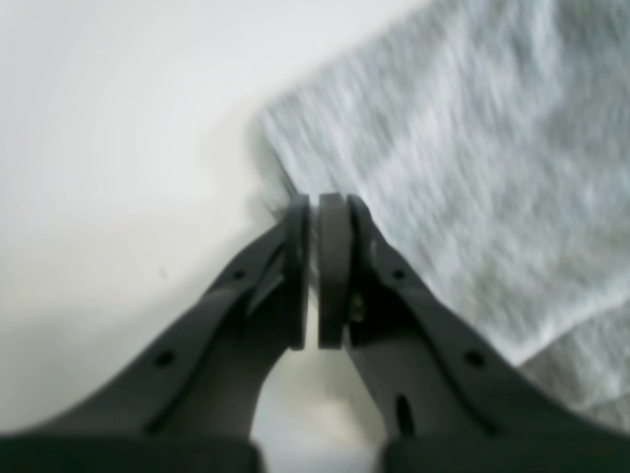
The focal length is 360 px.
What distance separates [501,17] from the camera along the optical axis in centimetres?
11.9

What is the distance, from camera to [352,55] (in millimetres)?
127

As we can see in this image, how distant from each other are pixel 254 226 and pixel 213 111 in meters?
0.048

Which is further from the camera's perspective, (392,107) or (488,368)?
(392,107)

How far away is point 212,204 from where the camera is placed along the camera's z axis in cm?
14.2

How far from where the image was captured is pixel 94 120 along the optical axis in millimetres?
155

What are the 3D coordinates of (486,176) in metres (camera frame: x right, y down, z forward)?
(0.060, -0.021, 0.124)

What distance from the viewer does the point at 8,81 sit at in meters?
0.166

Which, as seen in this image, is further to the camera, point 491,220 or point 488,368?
point 491,220

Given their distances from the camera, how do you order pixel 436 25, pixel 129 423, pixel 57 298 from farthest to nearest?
pixel 57 298 → pixel 436 25 → pixel 129 423

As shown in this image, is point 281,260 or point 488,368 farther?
point 281,260

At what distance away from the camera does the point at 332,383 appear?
13.5 centimetres

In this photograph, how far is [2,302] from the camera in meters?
0.174

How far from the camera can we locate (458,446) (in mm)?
40

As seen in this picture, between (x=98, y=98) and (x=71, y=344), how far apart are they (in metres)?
0.110

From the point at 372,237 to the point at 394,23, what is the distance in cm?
8.1

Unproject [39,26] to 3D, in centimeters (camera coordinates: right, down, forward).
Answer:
(-12.1, -9.2, 15.9)

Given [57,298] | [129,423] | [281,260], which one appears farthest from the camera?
[57,298]

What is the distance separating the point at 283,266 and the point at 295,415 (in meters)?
0.080

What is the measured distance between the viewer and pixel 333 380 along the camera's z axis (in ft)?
0.443

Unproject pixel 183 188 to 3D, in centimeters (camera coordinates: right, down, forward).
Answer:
(-5.3, -1.9, 14.5)

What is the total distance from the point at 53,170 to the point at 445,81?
168mm

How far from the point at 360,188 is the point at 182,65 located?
3.39 inches
